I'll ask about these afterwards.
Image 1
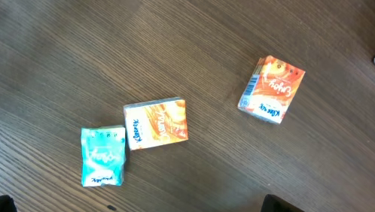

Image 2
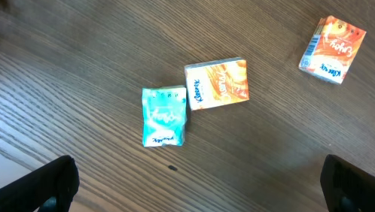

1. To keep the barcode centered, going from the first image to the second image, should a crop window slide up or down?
up
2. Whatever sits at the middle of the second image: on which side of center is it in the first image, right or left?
left
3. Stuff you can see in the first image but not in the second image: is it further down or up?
up
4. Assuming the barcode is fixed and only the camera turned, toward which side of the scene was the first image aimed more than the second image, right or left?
right
